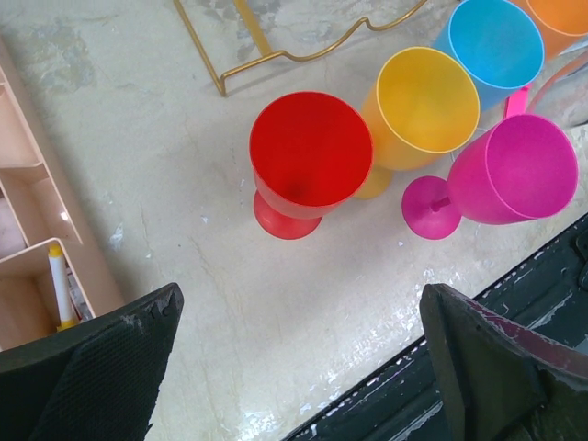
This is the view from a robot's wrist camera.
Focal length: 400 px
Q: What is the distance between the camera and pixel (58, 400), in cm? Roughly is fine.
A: Approximately 8 centimeters.
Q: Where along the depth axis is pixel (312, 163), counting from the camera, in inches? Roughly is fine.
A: Approximately 13 inches.
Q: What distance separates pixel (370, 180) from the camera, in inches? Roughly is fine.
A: Approximately 17 inches.
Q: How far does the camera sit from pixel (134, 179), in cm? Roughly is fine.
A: Approximately 41 centimeters.
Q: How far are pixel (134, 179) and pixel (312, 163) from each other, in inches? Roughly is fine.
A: Approximately 7 inches.
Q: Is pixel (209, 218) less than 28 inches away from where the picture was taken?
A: Yes.
